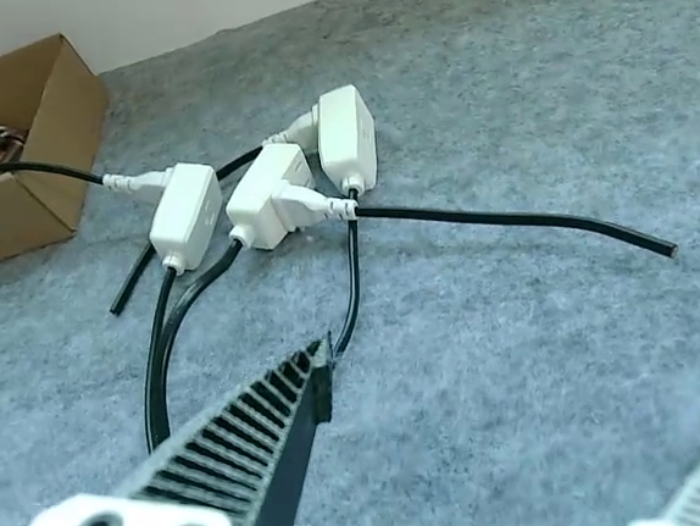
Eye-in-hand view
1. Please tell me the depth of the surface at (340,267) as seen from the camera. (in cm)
24.5 cm
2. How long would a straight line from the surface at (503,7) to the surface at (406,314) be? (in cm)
21.6 cm
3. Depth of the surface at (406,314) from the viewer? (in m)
0.221 m
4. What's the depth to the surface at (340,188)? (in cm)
26.5 cm
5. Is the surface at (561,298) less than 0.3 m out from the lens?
yes
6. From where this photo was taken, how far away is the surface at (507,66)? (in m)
0.298 m
